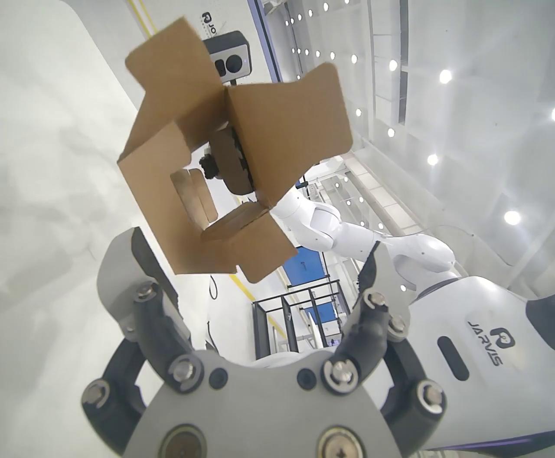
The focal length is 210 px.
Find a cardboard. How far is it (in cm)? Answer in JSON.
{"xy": [292, 126], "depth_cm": 10.0}
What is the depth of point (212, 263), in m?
0.139
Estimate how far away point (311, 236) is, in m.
0.541
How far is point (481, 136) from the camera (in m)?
2.843
